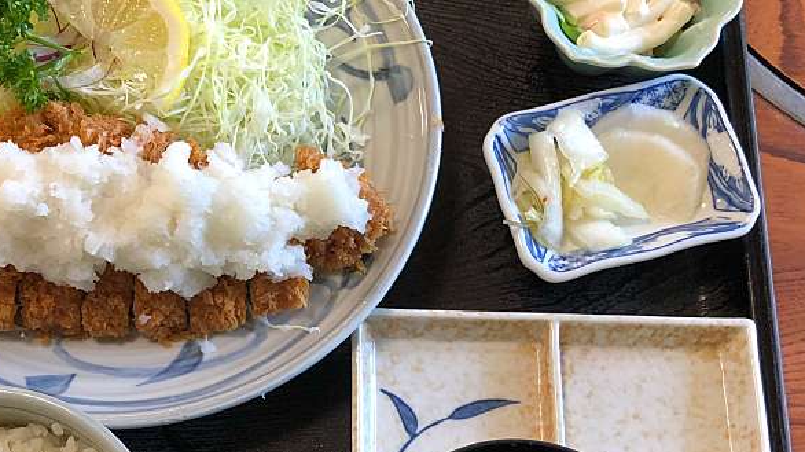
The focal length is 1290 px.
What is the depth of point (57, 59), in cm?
47.7
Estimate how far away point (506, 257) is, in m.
0.486
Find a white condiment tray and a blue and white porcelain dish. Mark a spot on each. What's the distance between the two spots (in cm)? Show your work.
White condiment tray: at (570, 401), depth ≈ 47.0 cm
Blue and white porcelain dish: at (655, 239), depth ≈ 47.3 cm
Offset in the image plane ≈ 6.8 cm
Depth offset = 47.3 - 47.0 = 0.3 cm
Straight-line distance = √(offset in the image plane² + depth offset²) = √(6.8² + 0.3²) = 6.8 cm
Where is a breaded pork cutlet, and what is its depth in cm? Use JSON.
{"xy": [114, 285], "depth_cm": 46.5}
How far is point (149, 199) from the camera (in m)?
0.449
